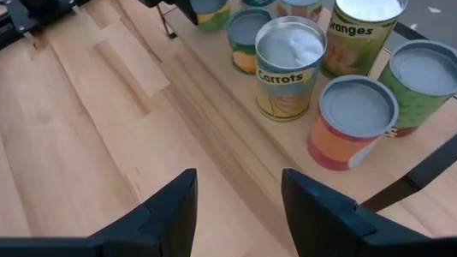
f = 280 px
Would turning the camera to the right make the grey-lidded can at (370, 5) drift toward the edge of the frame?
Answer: No
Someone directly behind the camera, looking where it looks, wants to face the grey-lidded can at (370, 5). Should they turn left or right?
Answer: Right
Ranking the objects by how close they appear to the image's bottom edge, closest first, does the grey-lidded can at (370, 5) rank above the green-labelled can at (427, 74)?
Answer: No
